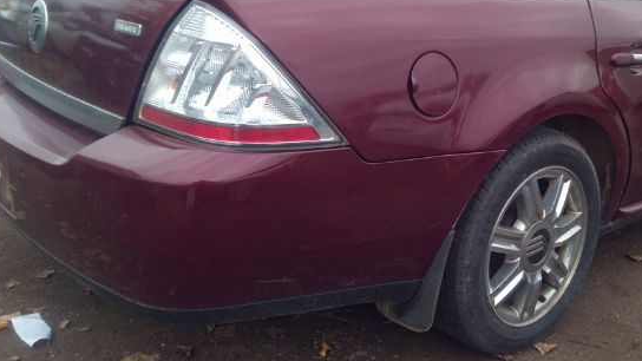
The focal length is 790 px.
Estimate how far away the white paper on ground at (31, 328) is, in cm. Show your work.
Endpoints: (15, 334), (47, 322)
True span ≈ 10.8 cm
Span in the image = √((47 - 15)² + (334 - 322)²) = 34 px
Depth = focal length × true span / span in the image = 790 × 10.8 / 34 = 250.9 cm
